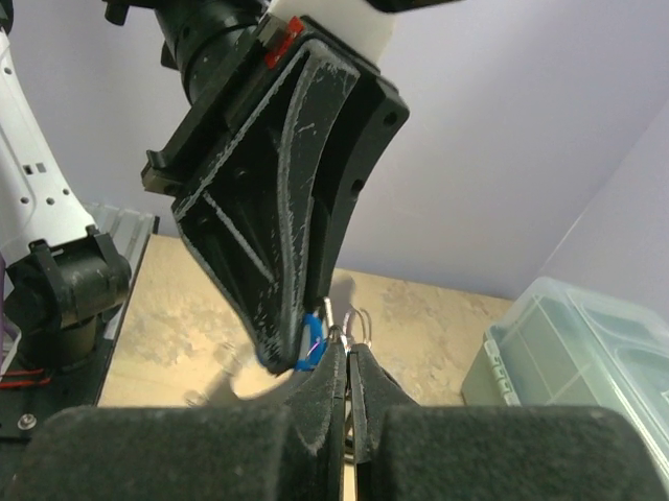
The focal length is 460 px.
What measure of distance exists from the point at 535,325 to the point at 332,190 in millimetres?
418

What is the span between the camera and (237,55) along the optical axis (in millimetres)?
170

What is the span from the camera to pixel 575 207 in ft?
2.754

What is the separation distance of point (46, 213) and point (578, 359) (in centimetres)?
51.0

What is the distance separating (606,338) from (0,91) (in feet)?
1.988

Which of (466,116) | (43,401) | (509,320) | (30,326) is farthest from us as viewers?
(466,116)

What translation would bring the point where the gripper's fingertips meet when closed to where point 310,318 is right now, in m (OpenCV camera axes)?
(-0.014, 0.000, 0.036)

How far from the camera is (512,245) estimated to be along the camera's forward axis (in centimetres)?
86.9

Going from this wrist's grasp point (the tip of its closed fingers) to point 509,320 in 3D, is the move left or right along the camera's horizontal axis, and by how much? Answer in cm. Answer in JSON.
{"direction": "right", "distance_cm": 21.8}

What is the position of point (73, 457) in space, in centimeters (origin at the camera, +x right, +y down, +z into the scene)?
(-1.8, 1.4, 3.2)

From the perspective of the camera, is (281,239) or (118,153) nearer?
(281,239)

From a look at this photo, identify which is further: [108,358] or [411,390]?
[411,390]

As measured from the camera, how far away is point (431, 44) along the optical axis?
634mm

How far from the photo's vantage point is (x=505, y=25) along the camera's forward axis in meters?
0.633

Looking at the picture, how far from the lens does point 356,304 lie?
0.728 metres

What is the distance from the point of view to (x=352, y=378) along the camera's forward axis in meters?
0.102

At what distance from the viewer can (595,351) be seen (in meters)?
0.432

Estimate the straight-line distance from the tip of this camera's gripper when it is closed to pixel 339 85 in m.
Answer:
0.090

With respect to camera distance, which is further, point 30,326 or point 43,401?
point 43,401

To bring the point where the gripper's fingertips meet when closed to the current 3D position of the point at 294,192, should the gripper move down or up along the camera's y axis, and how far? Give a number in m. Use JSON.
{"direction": "up", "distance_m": 0.050}

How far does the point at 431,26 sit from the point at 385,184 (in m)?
0.242

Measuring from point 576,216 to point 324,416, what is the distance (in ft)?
2.993

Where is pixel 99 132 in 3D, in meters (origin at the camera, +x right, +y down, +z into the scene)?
(-0.322, -0.163, 0.638)

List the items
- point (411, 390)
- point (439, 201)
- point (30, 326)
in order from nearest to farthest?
point (30, 326)
point (411, 390)
point (439, 201)

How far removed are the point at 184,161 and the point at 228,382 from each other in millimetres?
388

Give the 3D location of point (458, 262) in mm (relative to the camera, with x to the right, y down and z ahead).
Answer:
(240, 23, 868)

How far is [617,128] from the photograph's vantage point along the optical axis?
75.4cm
